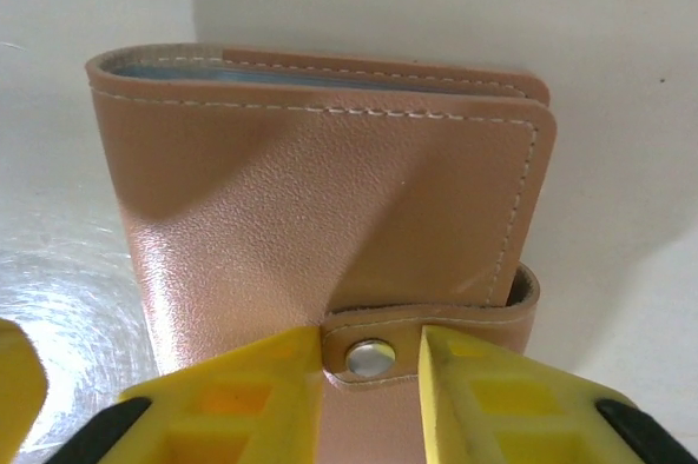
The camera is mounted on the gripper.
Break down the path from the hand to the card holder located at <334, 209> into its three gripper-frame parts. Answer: Left: 0.3 in, up: 1.4 in and back: 0.1 in
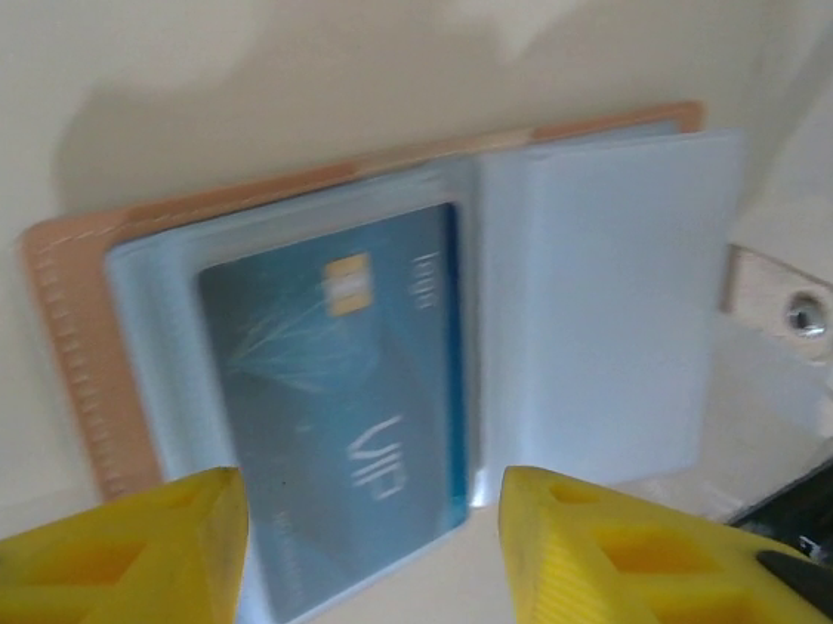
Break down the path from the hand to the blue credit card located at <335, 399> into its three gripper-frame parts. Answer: Left: 0.3 in, up: 0.0 in and forward: 1.0 in
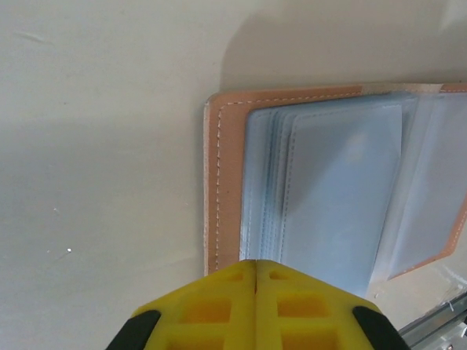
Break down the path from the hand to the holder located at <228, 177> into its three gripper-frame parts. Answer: Left: 0.3 in, up: 1.1 in and forward: 0.4 in
